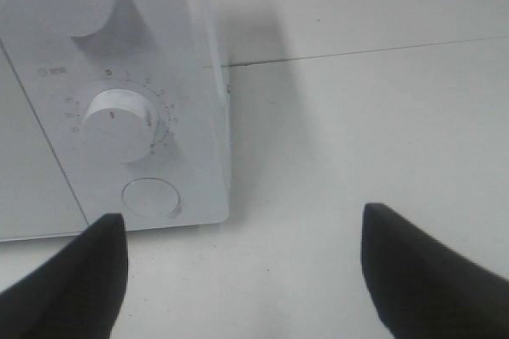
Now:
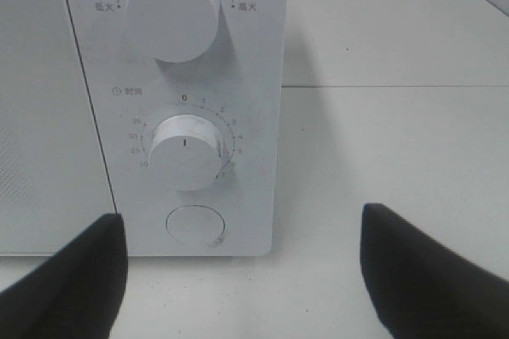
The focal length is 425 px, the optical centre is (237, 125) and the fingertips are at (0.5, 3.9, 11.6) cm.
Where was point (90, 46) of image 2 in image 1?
[6, 31]
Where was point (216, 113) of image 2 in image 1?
[143, 84]
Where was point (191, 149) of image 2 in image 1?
[119, 121]
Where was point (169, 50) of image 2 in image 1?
[72, 25]
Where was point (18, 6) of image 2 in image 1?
out of view
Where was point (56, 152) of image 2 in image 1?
[2, 138]
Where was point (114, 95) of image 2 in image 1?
[41, 76]
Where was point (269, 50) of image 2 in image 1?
[177, 16]
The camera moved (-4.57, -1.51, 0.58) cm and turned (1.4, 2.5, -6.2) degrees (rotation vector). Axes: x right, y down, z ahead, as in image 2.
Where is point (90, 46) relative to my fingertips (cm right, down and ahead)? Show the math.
In image 1: (6, 31)
Lens distortion: small
Corrected for the turn = (6, 31) rotated by (-1.4, -2.5, 6.2) degrees = (-6, 14)
Disparity in x = -6 - 90 = -96 px
Pixels from centre = -6 - 237 = -243 px
Depth = (focal length * move right - pixels from centre * move ahead) / disparity = (425 * (-4.57) - (-243) * 0.58) / (-96) = (-1942.25 - (-140.94)) / (-96) = -1801.31 / (-96) = 18.8 cm
Right of the camera = (x - centre x) * depth / focal length = (90 - 237) * 18.8 / 425 = -6.5 cm
Down from the camera = (y - centre y) * depth / focal length = (46 - 125) * 18.8 / 425 = -3.5 cm
From the fingertips = (right, down, depth) - fingertips = (-6.5, -3.5, 18.8) - (0.5, 3.9, 11.6) = (-7.0, -7.4, 7.2) cm
Between the fingers? no
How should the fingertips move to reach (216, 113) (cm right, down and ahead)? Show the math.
In image 1: (143, 84)
Lens distortion: small
Corrected for the turn = (143, 84) rotated by (-1.4, -2.5, 6.2) degrees = (128, 83)
Disparity in x = 128 - 216 = -88 px
Pixels from centre = 128 - 237 = -109 px
Depth = (focal length * move right - pixels from centre * move ahead) / disparity = (425 * (-4.57) - (-109) * 0.58) / (-88) = (-1942.25 - (-63.22)) / (-88) = -1879.03 / (-88) = 21.4 cm
Right of the camera = (x - centre x) * depth / focal length = (216 - 237) * 21.4 / 425 = -1.1 cm
Down from the camera = (y - centre y) * depth / focal length = (113 - 125) * 21.4 / 425 = -0.6 cm
From the fingertips = (right, down, depth) - fingertips = (-1.1, -0.6, 21.4) - (0.5, 3.9, 11.6) = (-1.6, -4.5, 9.8) cm
Between the fingers? no
